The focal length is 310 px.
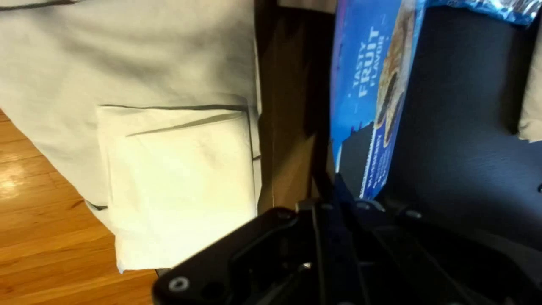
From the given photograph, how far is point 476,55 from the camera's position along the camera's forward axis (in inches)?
12.17

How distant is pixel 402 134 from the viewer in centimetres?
33.8

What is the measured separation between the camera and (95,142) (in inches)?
9.04

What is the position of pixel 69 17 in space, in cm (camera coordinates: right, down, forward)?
(-11.9, -8.1, 18.2)

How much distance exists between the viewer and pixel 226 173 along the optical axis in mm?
256

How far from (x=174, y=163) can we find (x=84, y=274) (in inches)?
53.66

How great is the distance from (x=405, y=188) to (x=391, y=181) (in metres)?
0.025

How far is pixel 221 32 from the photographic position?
212mm

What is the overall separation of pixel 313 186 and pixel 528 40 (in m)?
0.309

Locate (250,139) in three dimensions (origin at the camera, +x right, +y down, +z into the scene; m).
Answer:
(-0.019, -0.013, 0.257)

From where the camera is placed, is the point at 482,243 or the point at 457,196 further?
the point at 457,196

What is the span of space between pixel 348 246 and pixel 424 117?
0.936 ft

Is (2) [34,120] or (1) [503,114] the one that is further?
(1) [503,114]

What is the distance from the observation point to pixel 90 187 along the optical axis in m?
0.247

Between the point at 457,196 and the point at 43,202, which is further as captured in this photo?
the point at 43,202

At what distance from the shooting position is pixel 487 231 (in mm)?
463

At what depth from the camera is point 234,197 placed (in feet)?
0.886

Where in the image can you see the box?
(360, 72)
